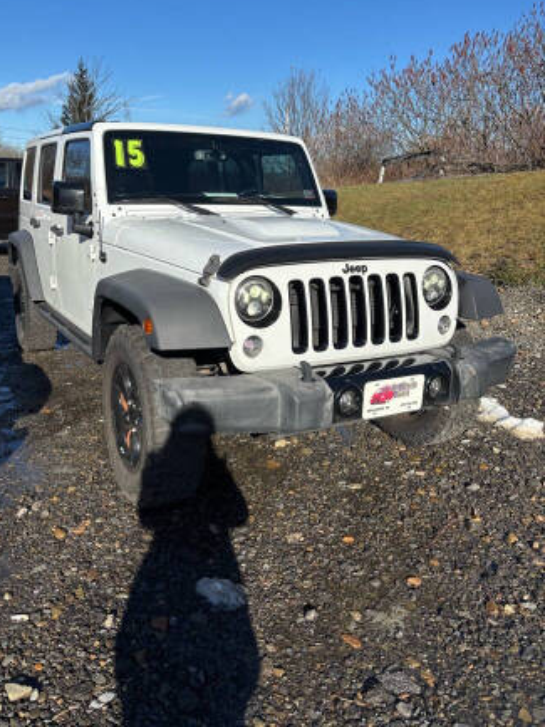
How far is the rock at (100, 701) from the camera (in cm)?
210.7
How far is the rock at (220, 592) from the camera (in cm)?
268.0
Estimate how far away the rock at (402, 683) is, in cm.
220.9
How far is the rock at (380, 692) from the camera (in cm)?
216.2
